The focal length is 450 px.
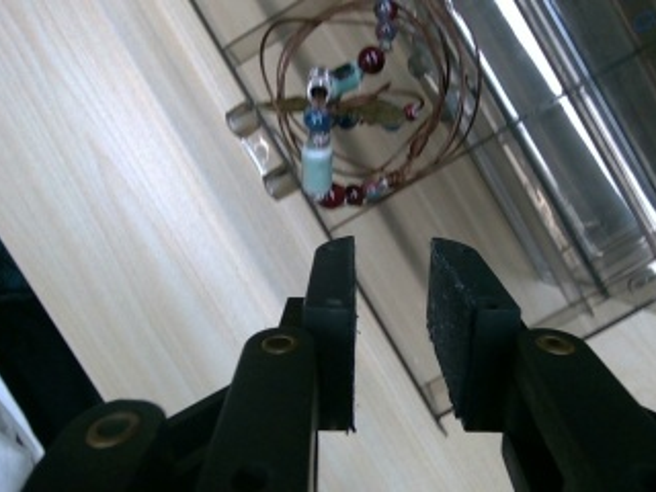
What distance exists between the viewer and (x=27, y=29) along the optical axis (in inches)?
9.27

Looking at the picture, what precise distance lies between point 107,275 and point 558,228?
24.2 centimetres

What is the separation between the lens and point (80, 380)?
0.319 m

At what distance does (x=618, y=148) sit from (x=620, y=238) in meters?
0.049

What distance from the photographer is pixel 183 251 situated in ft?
0.786

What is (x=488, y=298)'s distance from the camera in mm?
77

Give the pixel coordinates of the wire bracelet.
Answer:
(361, 113)

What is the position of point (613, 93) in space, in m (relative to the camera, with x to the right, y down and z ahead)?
(0.151, -0.081, 0.226)

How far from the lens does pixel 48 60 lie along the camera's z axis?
236mm

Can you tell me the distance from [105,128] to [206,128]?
5.2cm

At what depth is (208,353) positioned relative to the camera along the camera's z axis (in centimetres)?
24.3

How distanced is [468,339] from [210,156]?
19.3 centimetres

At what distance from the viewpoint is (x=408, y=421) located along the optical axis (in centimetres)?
24.4

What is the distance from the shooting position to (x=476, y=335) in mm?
74

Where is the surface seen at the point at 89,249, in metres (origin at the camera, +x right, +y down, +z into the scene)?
(-0.125, 0.002, 0.241)
